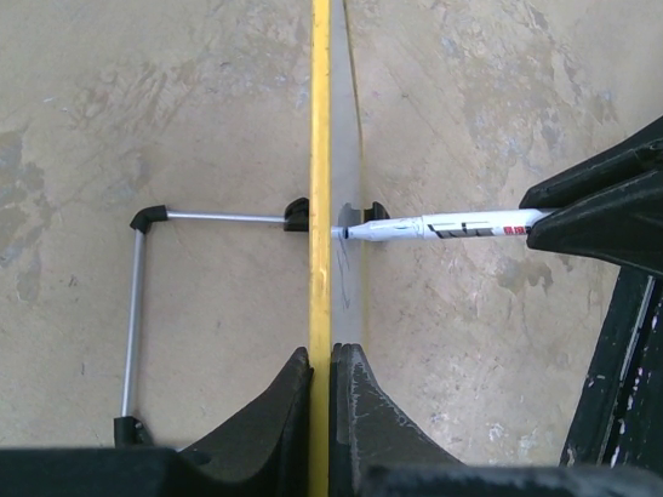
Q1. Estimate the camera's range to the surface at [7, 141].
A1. 35.2 cm

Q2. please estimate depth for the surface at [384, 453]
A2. 7.5 cm

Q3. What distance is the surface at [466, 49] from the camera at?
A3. 43.2 cm

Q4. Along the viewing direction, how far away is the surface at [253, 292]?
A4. 35.1 cm

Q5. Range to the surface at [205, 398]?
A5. 32.9 cm

